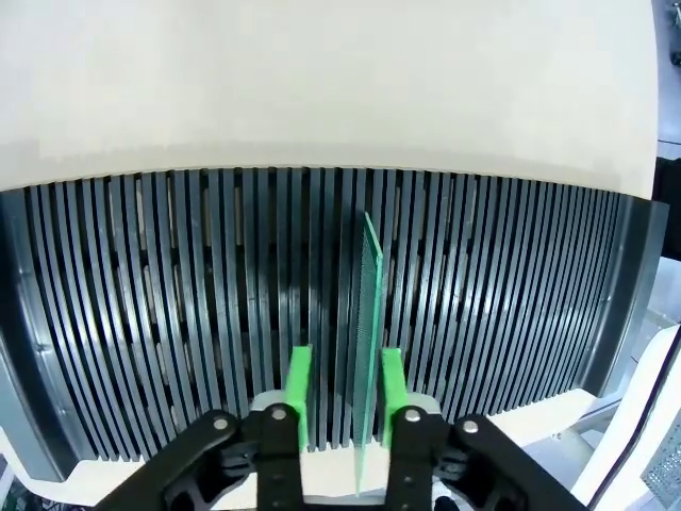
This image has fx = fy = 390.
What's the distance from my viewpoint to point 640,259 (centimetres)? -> About 23.7 cm.
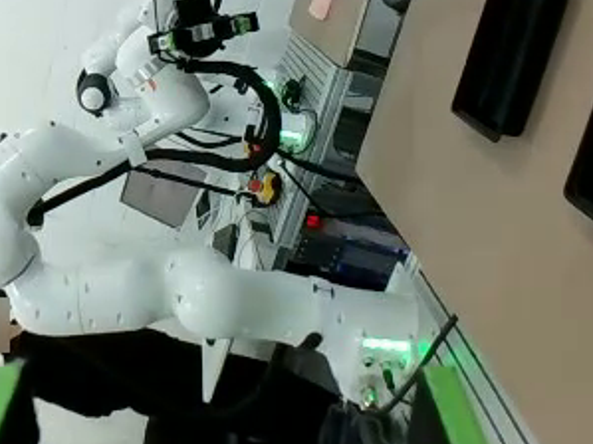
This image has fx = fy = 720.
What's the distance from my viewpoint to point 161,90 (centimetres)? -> About 103.4 cm.
